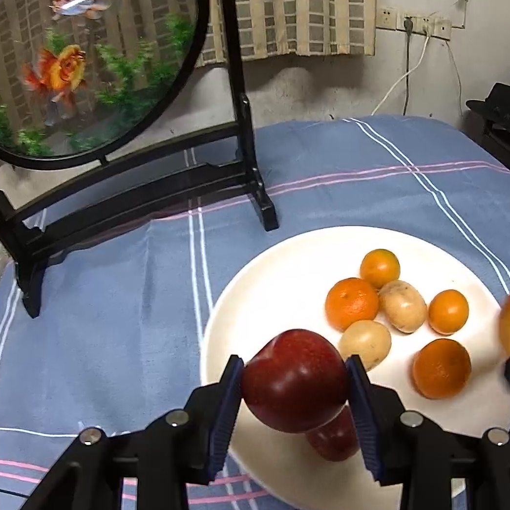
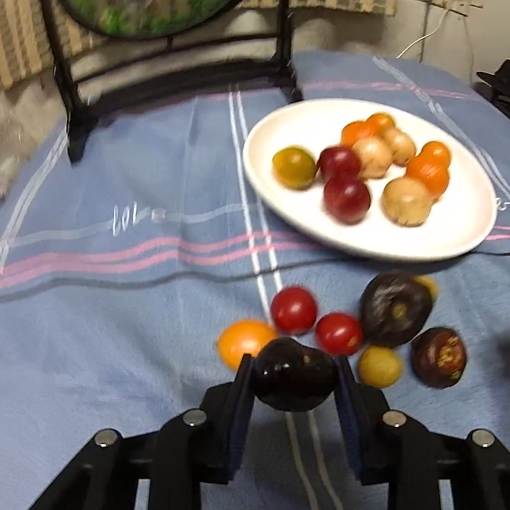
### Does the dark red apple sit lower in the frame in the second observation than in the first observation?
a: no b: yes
a

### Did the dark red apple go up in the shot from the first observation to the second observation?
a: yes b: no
a

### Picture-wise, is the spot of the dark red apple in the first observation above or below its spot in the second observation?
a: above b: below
b

